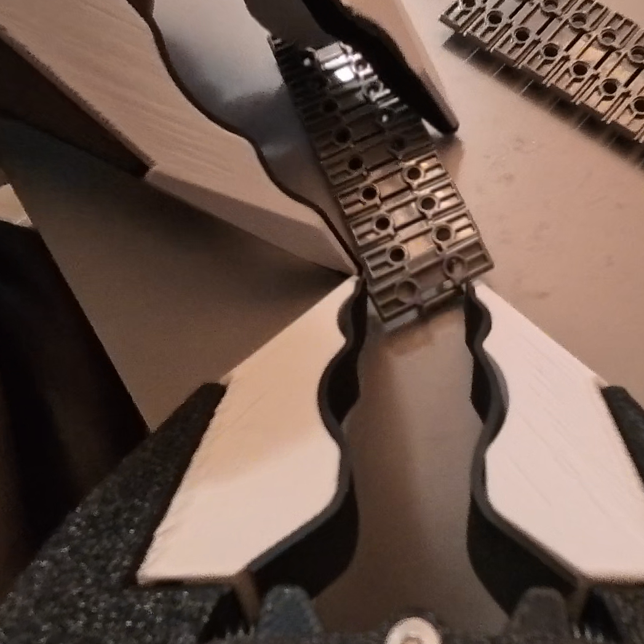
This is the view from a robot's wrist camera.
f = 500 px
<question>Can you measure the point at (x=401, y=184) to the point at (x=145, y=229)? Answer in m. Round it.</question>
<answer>around 0.09 metres</answer>
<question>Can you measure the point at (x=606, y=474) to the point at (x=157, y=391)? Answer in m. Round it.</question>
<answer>around 0.14 metres</answer>
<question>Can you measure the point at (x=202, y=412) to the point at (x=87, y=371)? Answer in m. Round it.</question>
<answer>around 0.14 metres</answer>
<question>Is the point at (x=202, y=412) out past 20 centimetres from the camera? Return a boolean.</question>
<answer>false</answer>
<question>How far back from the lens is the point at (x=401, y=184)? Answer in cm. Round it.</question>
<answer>around 16 centimetres</answer>
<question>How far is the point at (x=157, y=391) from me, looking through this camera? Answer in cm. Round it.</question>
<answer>around 18 centimetres</answer>
